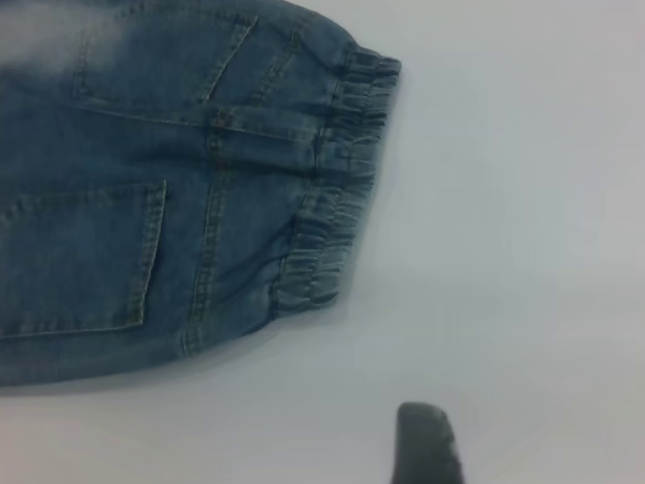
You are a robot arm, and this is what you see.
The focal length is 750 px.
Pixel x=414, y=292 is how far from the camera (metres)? 0.465 metres.
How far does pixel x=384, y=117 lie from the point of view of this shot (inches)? 20.9 inches.
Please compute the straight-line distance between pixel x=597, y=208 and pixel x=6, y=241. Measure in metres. 0.396 metres.
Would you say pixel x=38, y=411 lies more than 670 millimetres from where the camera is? No.
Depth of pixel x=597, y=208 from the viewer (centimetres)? 48.1 centimetres.
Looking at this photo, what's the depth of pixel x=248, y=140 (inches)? 20.7 inches.
